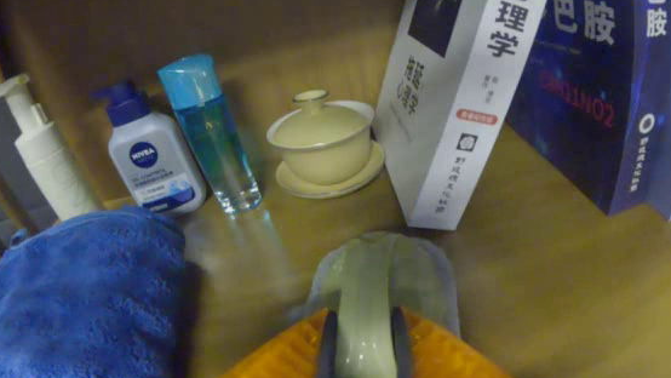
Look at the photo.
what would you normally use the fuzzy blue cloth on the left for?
it's normally used for drying or wiping things.
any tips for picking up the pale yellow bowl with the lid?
keep it level and lift it gently with the saucer so the loose lid doesn't slide off.
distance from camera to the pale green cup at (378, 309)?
5.4 in
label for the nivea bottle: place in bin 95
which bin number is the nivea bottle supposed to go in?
it should go in bin 95.
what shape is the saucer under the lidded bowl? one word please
round
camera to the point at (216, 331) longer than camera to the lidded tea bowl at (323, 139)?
no
